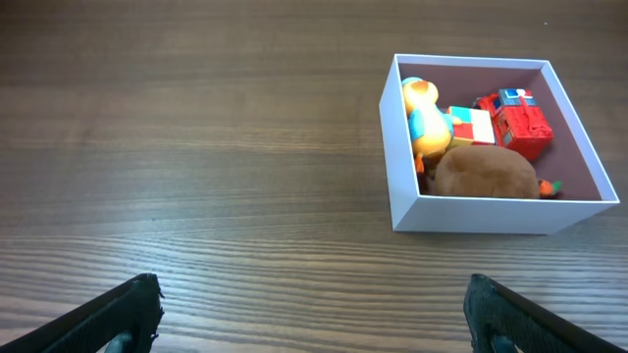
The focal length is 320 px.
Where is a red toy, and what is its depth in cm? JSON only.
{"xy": [524, 135], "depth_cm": 35.5}
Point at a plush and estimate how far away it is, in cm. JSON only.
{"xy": [481, 171], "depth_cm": 32.2}
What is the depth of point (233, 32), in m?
0.53
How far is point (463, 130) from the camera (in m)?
0.37
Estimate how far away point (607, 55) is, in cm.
52.3
